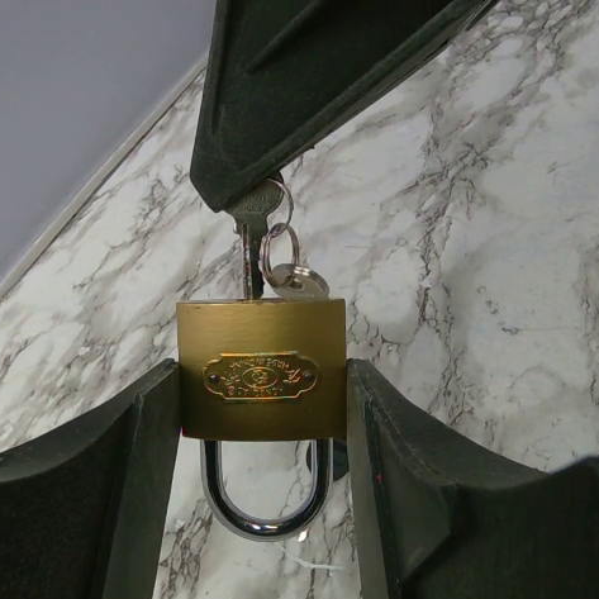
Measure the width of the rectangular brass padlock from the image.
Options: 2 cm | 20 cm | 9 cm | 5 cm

5 cm

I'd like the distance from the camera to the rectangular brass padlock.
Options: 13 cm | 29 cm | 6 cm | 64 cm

13 cm

